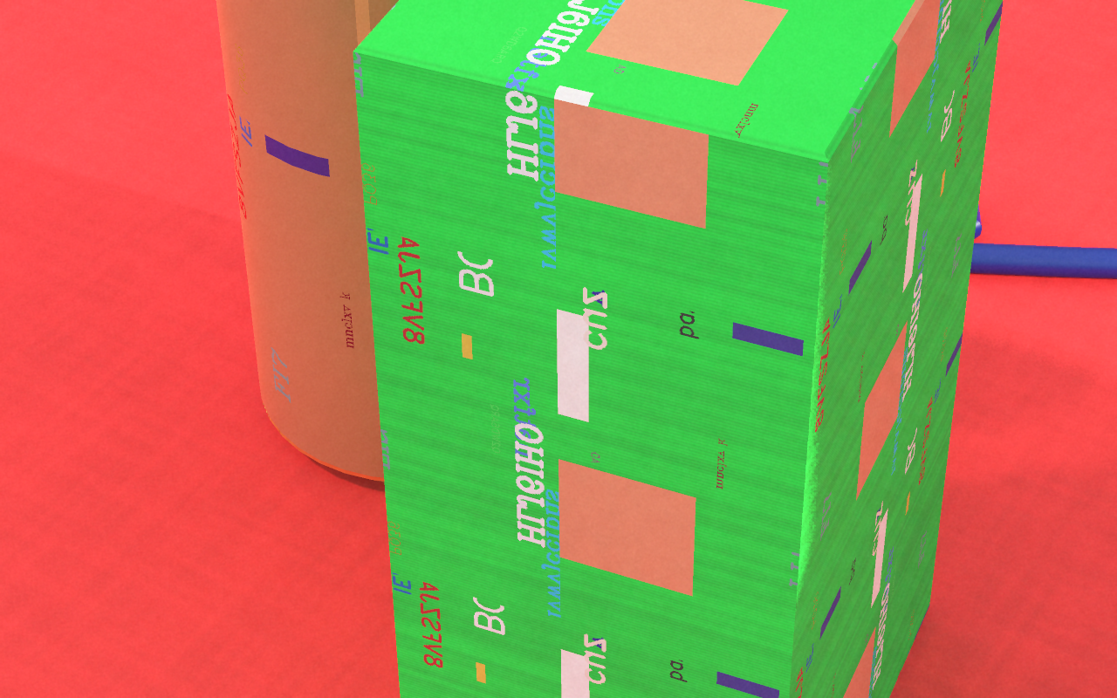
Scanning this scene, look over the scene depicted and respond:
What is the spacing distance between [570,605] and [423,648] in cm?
3.1

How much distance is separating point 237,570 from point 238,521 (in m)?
0.01

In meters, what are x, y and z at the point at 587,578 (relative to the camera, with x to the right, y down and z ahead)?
(0.004, 0.033, 0.358)

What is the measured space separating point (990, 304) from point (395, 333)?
21.8cm

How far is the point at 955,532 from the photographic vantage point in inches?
18.71

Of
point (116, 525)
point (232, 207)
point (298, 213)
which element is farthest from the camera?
point (232, 207)

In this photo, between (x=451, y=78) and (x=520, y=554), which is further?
(x=520, y=554)

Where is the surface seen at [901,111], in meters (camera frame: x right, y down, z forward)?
(0.045, -0.031, 0.328)

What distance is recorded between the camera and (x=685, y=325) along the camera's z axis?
0.32m

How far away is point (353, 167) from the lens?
0.43 meters

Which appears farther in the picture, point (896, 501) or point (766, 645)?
point (896, 501)

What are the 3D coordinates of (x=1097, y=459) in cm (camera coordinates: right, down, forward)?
(10.6, 2.2, 49.1)

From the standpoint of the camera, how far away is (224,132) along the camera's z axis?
581 millimetres

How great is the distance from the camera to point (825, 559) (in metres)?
0.36

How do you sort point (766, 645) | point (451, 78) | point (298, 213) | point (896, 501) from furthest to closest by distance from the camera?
point (298, 213)
point (896, 501)
point (766, 645)
point (451, 78)

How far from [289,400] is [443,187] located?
0.17 m

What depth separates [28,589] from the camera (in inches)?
18.34

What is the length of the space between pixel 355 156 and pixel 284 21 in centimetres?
2.7

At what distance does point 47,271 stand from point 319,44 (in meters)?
0.14

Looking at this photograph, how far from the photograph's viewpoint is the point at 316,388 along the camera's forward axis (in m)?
0.47

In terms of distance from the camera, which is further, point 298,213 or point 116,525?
point 116,525

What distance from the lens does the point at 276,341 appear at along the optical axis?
0.47 meters

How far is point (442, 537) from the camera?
14.39 inches
